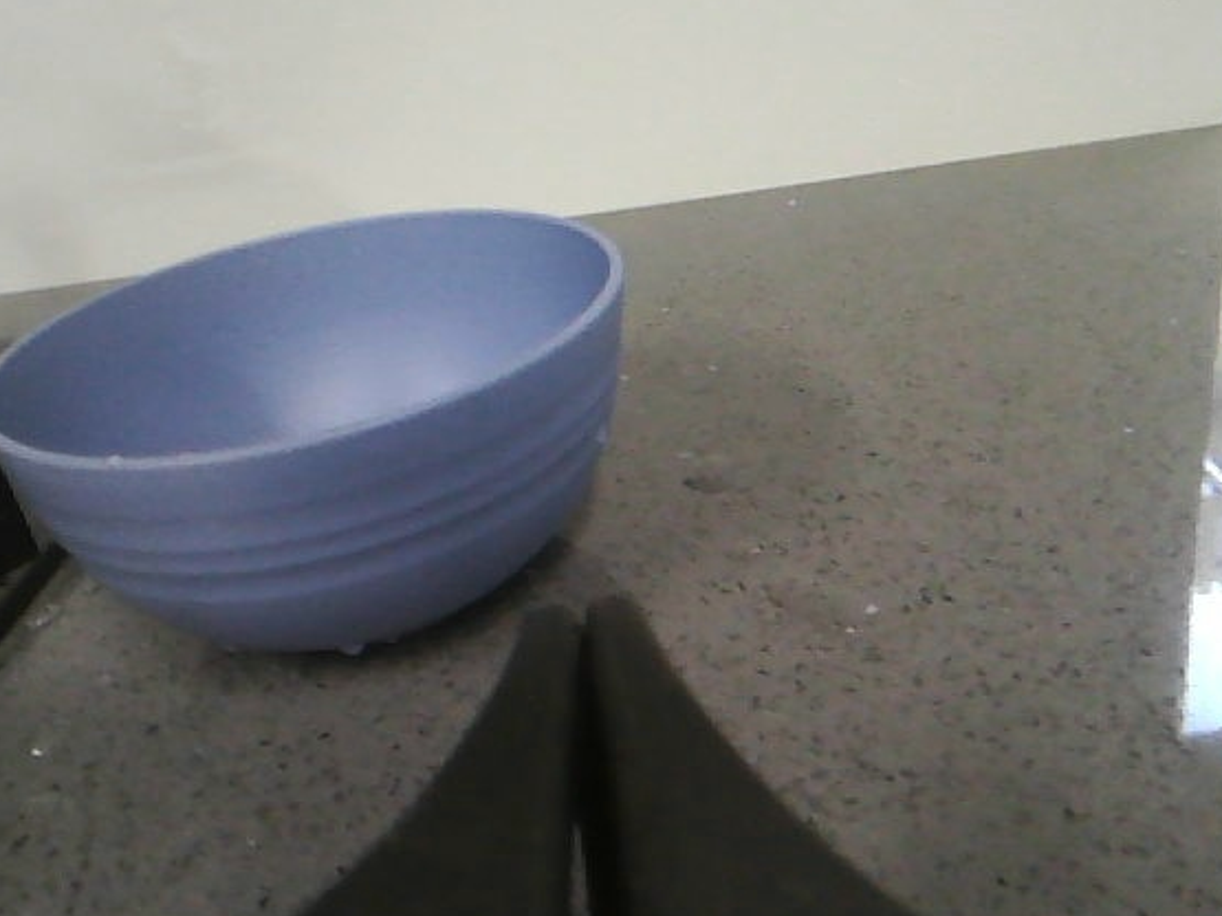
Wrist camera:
With the gripper opened to 0.3 m, will the blue bowl fit between the fingers? (yes/no)

Yes.

What's the depth of the blue bowl in this frame?

0.329 m.

